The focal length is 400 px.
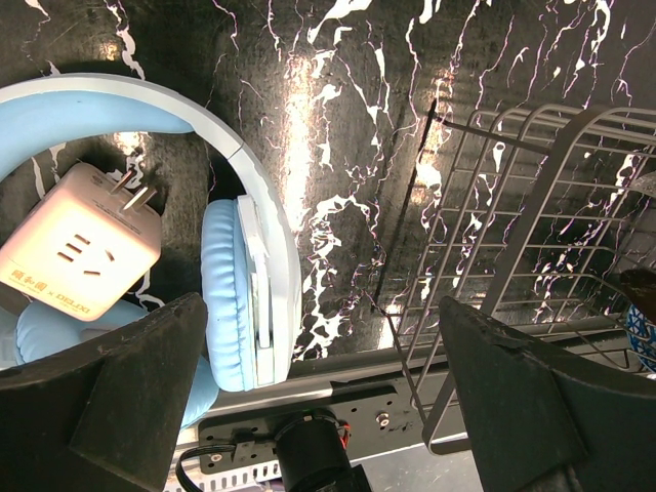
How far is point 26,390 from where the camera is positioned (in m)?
0.06

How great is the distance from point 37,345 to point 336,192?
19.8 centimetres

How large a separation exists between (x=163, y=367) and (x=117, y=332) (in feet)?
0.05

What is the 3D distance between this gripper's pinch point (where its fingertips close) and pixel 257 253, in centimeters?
5.7

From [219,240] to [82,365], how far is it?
13.0 cm

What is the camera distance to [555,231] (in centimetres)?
38.3

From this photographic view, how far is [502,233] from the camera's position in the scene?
14.23 inches

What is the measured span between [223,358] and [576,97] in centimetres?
32.5

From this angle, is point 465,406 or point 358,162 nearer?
point 465,406

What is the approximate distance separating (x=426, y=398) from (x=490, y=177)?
25.7 cm

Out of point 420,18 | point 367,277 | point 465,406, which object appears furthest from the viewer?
point 367,277

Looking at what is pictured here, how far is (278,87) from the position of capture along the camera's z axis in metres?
0.24

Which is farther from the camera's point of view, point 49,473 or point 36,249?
point 36,249

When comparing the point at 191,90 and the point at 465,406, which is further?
the point at 191,90

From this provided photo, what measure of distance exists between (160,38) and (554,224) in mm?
358

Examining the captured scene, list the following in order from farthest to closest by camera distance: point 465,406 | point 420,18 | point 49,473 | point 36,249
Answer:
1. point 420,18
2. point 36,249
3. point 465,406
4. point 49,473

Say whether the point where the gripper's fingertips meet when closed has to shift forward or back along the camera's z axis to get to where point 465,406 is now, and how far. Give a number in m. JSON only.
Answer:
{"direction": "back", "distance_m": 0.028}

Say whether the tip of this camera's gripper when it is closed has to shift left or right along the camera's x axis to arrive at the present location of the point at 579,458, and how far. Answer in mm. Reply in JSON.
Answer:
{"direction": "right", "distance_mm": 46}

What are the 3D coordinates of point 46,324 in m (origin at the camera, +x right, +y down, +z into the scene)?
(-0.149, 0.039, 0.207)

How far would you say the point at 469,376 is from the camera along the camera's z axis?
119 millimetres

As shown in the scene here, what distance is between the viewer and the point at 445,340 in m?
0.14

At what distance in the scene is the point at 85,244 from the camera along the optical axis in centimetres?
19.3

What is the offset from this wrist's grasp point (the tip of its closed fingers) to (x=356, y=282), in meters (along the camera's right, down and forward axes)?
(0.024, 0.008, 0.186)

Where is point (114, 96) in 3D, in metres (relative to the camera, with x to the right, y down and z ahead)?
(-0.096, -0.068, 0.176)

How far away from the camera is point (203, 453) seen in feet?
1.23

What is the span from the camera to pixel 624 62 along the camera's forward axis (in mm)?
312

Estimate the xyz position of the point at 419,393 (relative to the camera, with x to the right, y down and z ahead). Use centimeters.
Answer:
(9.9, 15.8, 43.8)
